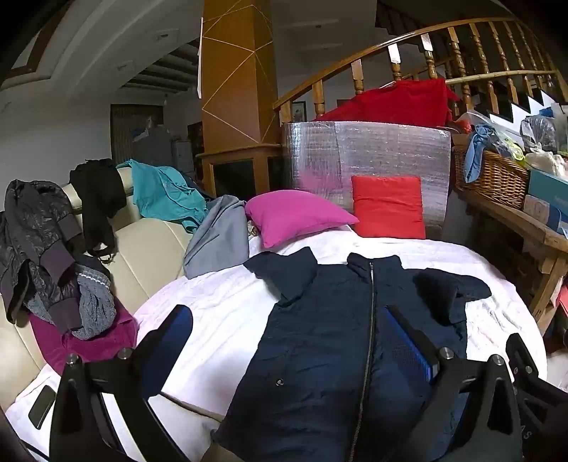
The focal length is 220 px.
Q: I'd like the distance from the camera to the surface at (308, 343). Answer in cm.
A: 41.9
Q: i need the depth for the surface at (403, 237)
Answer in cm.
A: 96.9
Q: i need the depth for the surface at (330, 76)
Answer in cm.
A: 105.5
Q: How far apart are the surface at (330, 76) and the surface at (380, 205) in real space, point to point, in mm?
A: 876
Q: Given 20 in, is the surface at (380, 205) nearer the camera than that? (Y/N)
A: N.
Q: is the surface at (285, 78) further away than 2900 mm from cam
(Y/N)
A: Y.
